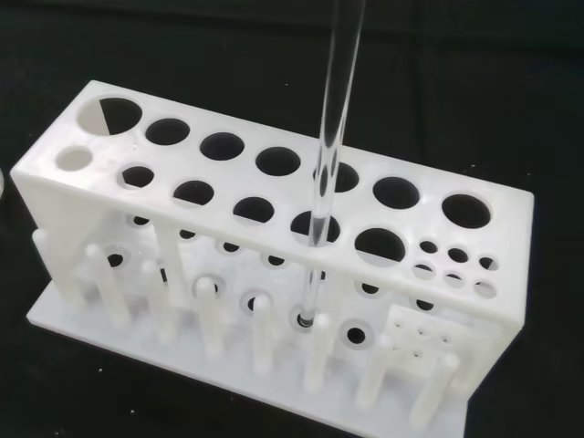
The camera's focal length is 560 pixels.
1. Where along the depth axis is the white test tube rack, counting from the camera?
Approximately 25.3 cm
